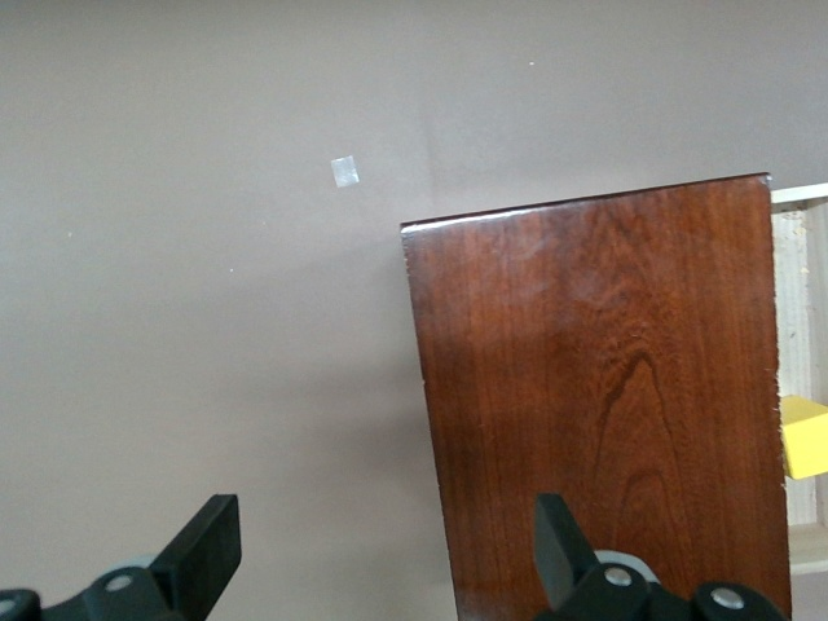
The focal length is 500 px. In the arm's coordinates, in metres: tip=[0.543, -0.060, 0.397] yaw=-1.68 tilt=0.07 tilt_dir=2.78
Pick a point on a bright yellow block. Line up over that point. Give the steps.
Bright yellow block: at (804, 417)
Where the gripper would land: (415, 316)
Offset right in the picture: about 0.323 m
Offset up in the picture: about -0.064 m
Picture right, in the arm's axes = (cos(yaw), sin(yaw)) = (cos(-1.68), sin(-1.68)) = (-0.109, -0.994)
Picture up, in the arm's axes = (-sin(yaw), cos(yaw)) = (0.994, -0.109)
Move = offset right * picture right + offset up * picture up = 0.323 * (-0.109, -0.994) + (-0.064) * (0.994, -0.109) = (-0.099, -0.314) m
Target = tip + move = (0.543, -0.060) + (-0.099, -0.314) = (0.444, -0.374) m
Length of the move = sqrt((-0.099)^2 + (-0.314)^2) = 0.329 m
Lined up already (within 0.02 m)? 0.329 >= 0.02, so no
